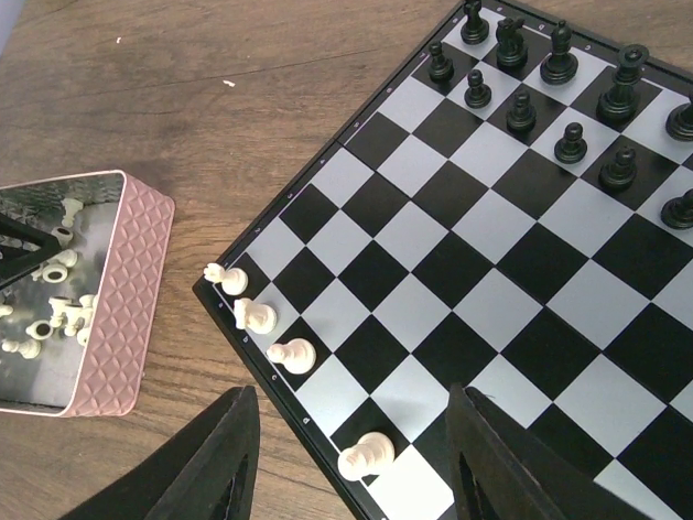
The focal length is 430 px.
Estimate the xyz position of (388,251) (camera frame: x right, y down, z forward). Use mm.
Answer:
(24, -5, 250)

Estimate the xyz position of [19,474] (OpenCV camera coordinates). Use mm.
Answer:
(-248, 162, 322)

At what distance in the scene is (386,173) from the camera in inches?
10.50

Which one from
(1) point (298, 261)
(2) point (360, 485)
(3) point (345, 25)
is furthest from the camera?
(3) point (345, 25)

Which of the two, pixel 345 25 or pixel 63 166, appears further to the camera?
pixel 63 166

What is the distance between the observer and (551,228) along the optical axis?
8.72 inches

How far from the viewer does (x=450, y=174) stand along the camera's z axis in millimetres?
251

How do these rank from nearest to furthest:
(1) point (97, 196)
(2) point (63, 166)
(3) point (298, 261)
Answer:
1. (3) point (298, 261)
2. (1) point (97, 196)
3. (2) point (63, 166)

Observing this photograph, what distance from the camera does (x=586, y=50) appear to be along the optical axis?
0.244 meters

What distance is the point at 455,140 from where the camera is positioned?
25.7 centimetres

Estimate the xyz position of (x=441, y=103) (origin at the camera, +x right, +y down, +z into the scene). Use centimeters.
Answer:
(5.9, -9.8, 26.8)

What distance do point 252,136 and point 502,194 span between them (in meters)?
0.201

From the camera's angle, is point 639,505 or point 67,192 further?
point 67,192

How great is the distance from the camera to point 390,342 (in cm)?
23.4

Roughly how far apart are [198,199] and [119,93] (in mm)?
180

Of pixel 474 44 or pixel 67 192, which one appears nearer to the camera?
pixel 474 44

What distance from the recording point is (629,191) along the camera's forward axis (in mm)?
213

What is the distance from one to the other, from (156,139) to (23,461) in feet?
0.913

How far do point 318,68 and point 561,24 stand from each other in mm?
181

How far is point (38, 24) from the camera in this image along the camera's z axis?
52.7cm

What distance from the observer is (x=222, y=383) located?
28.3cm

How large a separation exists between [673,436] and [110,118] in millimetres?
485

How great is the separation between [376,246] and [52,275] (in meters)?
0.287
